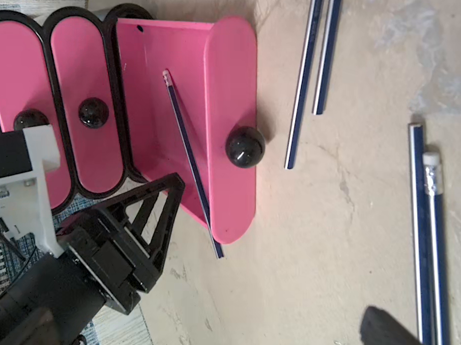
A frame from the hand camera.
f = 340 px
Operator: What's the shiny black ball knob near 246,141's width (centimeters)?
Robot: 3.1
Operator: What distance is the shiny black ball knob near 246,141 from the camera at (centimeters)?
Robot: 25.4
